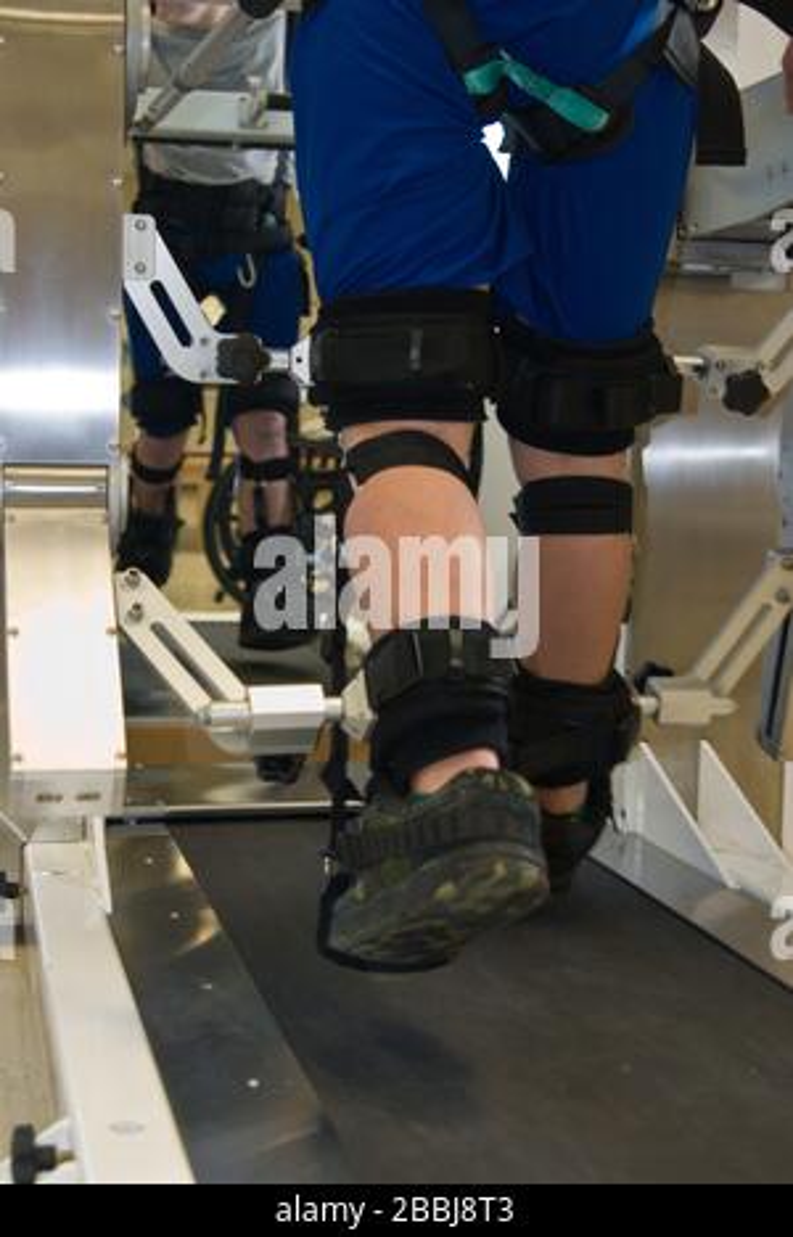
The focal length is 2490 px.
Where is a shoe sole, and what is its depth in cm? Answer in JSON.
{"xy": [440, 907], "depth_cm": 201.3}
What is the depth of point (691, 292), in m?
3.362
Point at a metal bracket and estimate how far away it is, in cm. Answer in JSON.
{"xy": [218, 683], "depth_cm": 268.1}
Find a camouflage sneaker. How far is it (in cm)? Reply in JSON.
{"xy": [434, 873], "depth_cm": 200.8}
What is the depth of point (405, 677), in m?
2.094
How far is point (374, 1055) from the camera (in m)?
2.327
